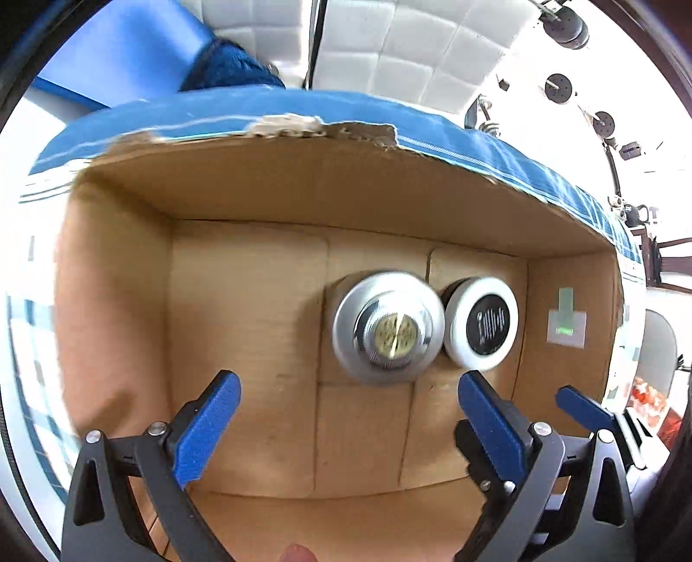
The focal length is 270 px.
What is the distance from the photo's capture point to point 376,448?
21.4 cm

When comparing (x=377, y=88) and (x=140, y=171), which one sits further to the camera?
(x=377, y=88)

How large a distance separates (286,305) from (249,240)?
58mm

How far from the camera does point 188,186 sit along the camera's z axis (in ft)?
0.39

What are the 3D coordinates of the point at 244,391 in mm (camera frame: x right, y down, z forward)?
(-85, 79, 195)

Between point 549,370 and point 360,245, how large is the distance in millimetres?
207

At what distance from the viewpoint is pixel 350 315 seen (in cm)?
15.6

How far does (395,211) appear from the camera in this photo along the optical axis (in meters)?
0.15

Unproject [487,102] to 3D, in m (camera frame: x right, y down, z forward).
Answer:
(0.694, -0.956, 0.926)

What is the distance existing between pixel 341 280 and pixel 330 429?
5.01 inches

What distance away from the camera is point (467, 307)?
0.18 meters

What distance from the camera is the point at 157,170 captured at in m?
0.10

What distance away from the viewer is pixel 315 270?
7.88 inches

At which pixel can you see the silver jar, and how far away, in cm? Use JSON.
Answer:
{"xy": [388, 327], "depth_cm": 15.5}

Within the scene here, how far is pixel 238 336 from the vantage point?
0.633 feet

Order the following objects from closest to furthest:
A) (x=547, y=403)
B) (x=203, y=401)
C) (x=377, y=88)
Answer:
1. (x=203, y=401)
2. (x=547, y=403)
3. (x=377, y=88)

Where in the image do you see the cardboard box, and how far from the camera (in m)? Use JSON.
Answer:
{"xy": [242, 346], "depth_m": 0.194}

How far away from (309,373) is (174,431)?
143 mm

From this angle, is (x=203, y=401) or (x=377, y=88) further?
(x=377, y=88)
